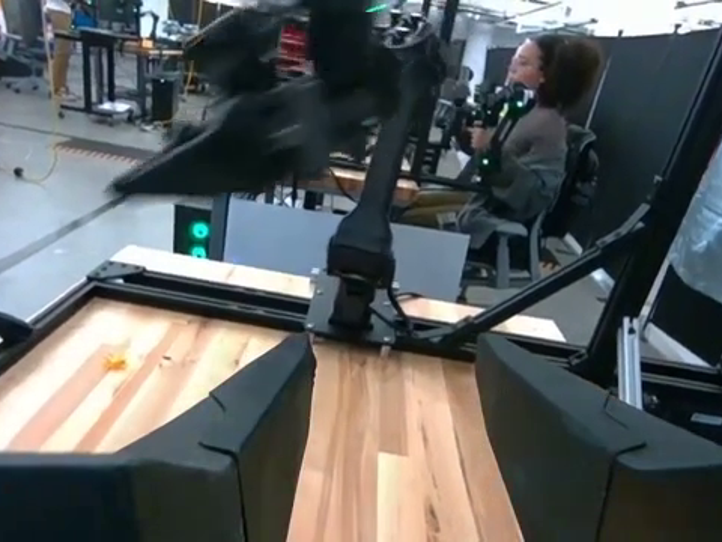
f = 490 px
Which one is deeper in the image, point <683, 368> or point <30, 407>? point <683, 368>
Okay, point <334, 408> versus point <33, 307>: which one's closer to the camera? point <334, 408>
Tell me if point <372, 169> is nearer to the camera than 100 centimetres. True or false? true
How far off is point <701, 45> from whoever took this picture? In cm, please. 289
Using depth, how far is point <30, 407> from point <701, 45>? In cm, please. 367
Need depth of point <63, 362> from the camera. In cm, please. 55
